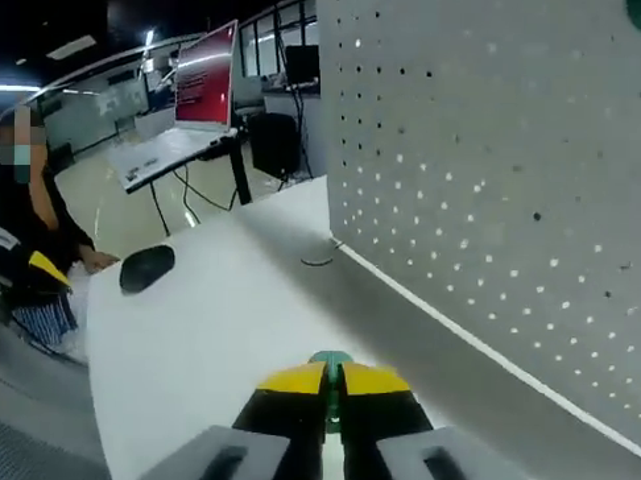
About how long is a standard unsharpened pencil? A standard unsharpened pencil is about 19 centimetres long.
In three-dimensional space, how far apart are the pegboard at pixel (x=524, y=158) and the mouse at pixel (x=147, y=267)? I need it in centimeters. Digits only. 44.9
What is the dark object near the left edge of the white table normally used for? It is normally used to move the pointer and click on things on a computer.
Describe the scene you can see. Your gripper, with yellow and black fingers, is over a white table beside a tall grey board full of holes. A person in dark clothing is at the left edge of the table. Behind them is an office-like room with another table holding a screen that shows red, and cables hanging below.
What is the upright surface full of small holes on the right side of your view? A grey pegboard panel.
